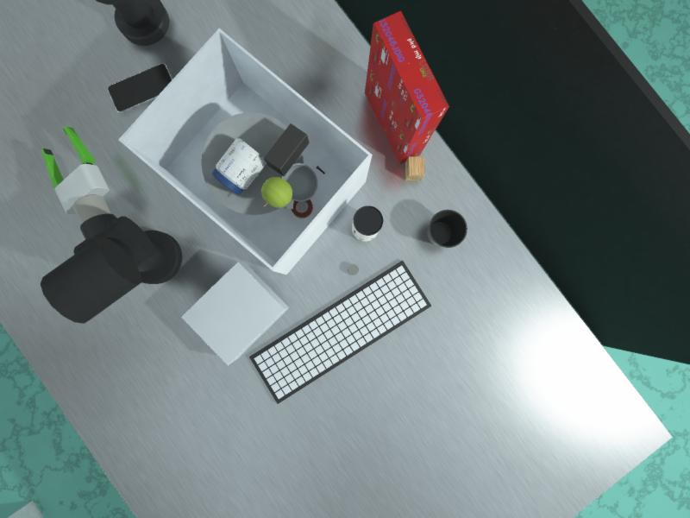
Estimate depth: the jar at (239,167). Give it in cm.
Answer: approximately 89.1 cm
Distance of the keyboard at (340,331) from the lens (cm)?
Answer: approximately 104.2 cm
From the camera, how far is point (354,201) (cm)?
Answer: approximately 107.8 cm
